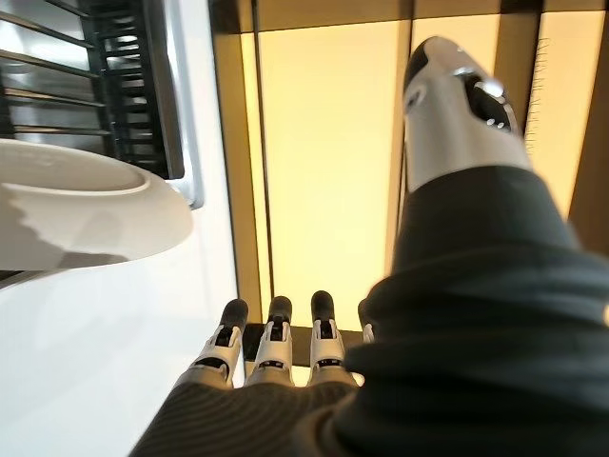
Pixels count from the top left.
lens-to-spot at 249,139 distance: 18 in.
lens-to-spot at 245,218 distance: 19 in.
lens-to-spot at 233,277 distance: 21 in.
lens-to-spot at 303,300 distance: 21 in.
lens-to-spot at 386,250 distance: 19 in.
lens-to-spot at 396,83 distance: 16 in.
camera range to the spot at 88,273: 10 in.
